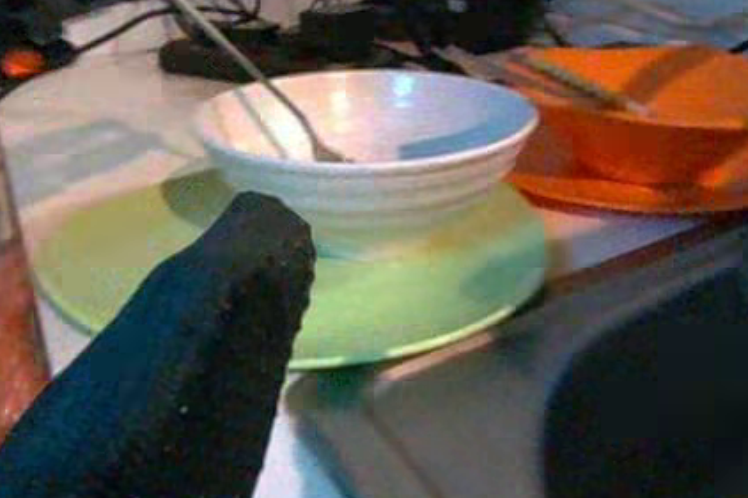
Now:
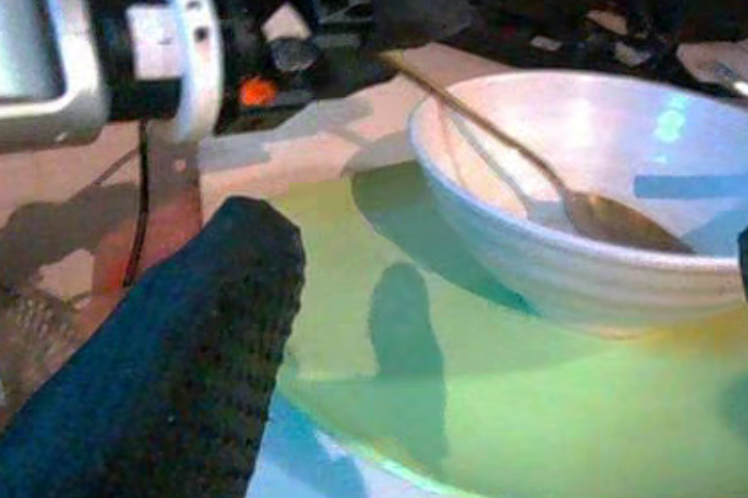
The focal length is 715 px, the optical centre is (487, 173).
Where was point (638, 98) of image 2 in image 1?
[383, 81]
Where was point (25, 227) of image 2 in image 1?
out of view
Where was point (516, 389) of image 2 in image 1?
hidden
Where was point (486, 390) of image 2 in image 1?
hidden
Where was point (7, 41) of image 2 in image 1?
out of view
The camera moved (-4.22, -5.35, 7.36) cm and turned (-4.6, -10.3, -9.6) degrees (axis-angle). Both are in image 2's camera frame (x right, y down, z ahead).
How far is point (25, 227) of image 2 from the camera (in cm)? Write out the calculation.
In image 1: out of view, so can't triangulate
Depth by eye ≈ 73.8 cm
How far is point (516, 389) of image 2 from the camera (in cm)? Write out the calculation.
In image 1: hidden, so can't triangulate
Depth by eye ≈ 24.5 cm
